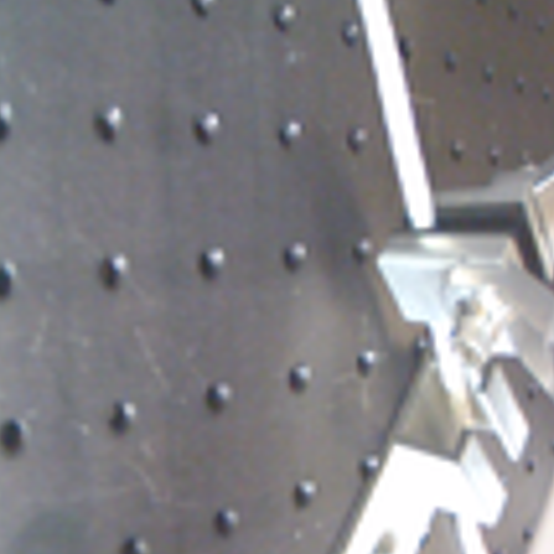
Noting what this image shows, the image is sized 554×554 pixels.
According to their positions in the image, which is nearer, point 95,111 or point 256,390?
point 95,111

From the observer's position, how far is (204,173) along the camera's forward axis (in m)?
0.129

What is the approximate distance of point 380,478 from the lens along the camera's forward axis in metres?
0.157

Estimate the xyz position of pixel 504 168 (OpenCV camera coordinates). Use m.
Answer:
(0.089, -0.032, 0.202)

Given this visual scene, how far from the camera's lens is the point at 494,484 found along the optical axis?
5.94 inches

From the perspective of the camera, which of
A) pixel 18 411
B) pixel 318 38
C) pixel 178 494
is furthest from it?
pixel 318 38

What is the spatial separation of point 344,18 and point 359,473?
3.97 inches

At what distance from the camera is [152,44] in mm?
121

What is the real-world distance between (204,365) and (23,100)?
6.1 centimetres

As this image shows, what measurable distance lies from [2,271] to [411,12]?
0.138 metres

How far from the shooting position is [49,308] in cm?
10.8

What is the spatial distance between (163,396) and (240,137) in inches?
2.00

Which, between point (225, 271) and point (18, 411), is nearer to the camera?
point (18, 411)

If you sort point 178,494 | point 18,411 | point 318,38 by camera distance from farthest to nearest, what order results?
point 318,38
point 178,494
point 18,411

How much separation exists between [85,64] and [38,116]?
0.014 metres

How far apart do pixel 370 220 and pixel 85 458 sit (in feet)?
0.305

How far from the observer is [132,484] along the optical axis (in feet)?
0.388

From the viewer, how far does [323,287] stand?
14.9 centimetres

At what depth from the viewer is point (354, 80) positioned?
15.6cm

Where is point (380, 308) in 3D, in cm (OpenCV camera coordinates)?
(3.1, 0.7, 16.2)

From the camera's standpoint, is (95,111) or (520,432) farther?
(520,432)

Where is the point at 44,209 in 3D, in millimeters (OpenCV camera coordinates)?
(-48, -10, 108)

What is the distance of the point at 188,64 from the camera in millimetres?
126
